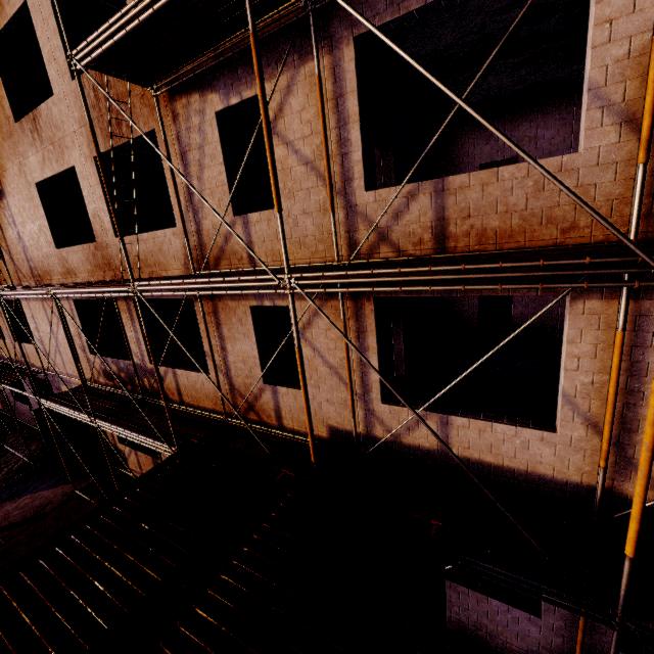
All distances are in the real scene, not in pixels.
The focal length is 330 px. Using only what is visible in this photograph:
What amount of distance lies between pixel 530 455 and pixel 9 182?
1800 centimetres

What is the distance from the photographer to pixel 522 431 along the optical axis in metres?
5.36

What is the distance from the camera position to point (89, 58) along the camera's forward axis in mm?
5465

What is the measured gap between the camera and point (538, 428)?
5.28m

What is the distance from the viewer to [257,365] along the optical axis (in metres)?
8.12

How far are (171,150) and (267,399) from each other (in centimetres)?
627

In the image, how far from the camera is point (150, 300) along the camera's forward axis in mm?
15117

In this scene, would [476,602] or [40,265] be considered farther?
[40,265]

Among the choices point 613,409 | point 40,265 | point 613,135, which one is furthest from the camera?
point 40,265

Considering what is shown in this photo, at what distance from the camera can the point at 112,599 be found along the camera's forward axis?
3.72 metres

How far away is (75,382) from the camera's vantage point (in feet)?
46.9

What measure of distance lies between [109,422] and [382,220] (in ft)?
31.5

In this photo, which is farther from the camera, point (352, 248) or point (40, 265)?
point (40, 265)

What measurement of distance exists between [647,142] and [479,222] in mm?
1825

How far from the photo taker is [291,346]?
11242mm

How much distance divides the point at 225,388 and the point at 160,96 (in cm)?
708

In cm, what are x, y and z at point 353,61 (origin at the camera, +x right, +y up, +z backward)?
(40, 410, -506)

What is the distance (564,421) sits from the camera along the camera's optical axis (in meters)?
5.01

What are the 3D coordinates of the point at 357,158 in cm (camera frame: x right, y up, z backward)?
(50, 280, -545)

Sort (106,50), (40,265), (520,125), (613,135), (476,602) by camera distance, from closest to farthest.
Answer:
(613,135)
(106,50)
(476,602)
(520,125)
(40,265)

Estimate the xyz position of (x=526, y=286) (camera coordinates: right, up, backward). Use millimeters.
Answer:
(1980, 400, -3240)

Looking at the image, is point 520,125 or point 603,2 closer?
point 603,2

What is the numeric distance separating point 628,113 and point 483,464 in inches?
212
